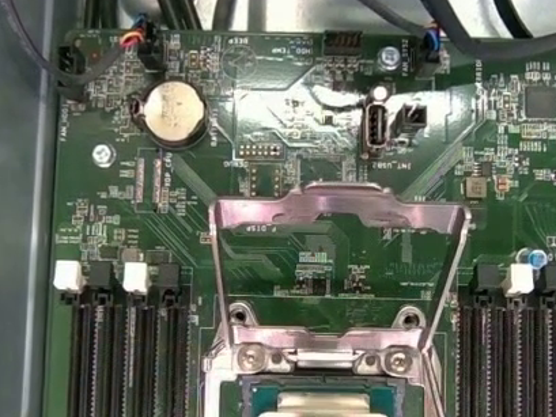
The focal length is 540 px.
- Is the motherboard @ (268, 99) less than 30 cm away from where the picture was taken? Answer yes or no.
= Yes
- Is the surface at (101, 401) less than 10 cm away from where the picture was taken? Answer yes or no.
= No
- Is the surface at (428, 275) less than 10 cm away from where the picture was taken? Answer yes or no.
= No
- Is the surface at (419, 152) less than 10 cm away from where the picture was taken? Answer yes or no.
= No
